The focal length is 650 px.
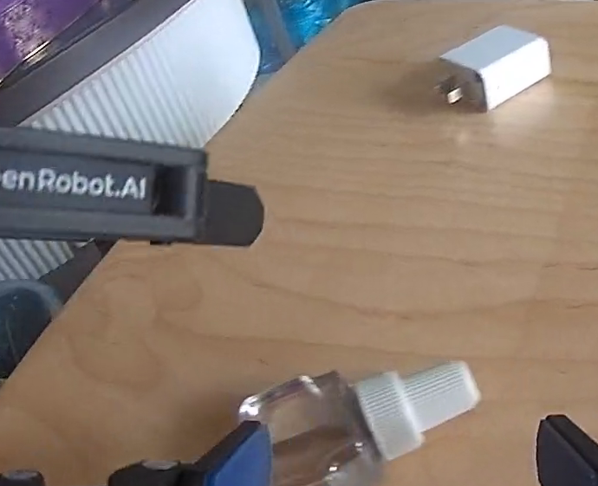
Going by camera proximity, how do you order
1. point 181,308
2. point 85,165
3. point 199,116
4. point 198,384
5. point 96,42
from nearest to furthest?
point 85,165, point 198,384, point 181,308, point 96,42, point 199,116

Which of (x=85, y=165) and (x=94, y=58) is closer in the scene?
(x=85, y=165)

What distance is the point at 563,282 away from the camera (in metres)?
0.232

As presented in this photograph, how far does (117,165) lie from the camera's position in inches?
4.82

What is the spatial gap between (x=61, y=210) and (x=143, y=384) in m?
0.166

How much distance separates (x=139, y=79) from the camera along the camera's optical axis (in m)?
0.614

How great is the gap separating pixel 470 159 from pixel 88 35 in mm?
351

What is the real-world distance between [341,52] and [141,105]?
260 mm

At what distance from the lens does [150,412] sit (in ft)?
0.831

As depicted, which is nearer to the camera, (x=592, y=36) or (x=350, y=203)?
(x=350, y=203)

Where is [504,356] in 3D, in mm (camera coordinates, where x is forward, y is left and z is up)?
(217, -72, -40)

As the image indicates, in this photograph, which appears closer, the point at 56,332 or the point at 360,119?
the point at 56,332

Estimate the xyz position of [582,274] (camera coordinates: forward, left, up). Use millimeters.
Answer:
(232, -109, -11)

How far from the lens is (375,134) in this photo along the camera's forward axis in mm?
347

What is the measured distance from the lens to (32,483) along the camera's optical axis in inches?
3.39

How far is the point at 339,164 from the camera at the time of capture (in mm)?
337

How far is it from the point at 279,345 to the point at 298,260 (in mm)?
48

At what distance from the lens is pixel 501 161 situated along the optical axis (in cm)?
29.7

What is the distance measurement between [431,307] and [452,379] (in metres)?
0.056

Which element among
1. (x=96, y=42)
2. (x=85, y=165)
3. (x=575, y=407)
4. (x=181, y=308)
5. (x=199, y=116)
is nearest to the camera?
(x=85, y=165)

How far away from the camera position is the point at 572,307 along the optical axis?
222 millimetres

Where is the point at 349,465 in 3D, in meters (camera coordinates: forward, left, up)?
(0.186, -0.014, -0.067)

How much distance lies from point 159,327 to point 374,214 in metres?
0.111
